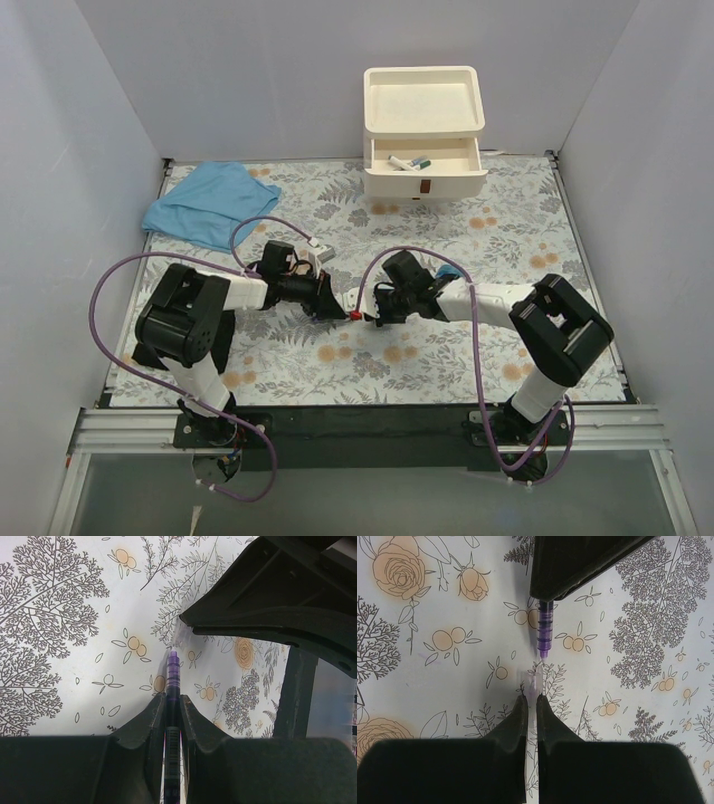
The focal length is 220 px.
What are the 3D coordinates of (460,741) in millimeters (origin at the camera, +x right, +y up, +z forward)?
(-12, -11, 34)

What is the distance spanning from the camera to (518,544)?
5.35 inches

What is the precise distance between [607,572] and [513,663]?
0.306ft

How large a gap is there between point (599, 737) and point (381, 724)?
0.511 ft

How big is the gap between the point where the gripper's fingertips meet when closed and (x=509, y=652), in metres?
0.04

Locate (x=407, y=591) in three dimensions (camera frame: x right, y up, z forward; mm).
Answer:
(-74, 46, 124)

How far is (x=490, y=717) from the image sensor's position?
0.496 ft

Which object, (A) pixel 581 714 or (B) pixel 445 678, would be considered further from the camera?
(A) pixel 581 714

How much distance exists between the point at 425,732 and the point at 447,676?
3.9 cm

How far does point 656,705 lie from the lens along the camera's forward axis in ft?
0.62

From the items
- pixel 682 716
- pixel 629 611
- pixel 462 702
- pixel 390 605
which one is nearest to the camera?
pixel 390 605

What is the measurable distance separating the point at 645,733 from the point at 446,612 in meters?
0.19

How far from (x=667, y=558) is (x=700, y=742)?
0.17 metres

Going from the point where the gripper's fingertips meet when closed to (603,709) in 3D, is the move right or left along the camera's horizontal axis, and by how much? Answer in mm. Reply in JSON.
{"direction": "right", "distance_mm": 56}

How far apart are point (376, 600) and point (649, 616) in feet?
0.61

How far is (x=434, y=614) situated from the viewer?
5.12 inches

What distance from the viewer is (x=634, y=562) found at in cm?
16.0

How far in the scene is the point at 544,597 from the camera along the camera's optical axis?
0.12 m

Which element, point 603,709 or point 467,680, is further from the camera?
point 603,709

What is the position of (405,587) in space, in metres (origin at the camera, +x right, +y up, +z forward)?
(-0.074, 0.049, 0.124)

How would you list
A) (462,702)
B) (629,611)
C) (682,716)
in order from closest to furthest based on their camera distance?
(462,702)
(629,611)
(682,716)

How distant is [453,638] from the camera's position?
136 mm

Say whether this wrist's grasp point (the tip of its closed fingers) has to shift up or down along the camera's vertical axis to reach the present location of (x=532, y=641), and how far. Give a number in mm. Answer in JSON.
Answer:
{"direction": "up", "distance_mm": 40}

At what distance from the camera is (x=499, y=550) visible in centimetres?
13.4

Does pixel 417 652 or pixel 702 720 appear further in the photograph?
pixel 702 720

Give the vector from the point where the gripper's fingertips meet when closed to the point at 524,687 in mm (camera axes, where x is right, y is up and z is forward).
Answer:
(-7, 9, 5)

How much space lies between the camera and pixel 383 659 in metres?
0.13
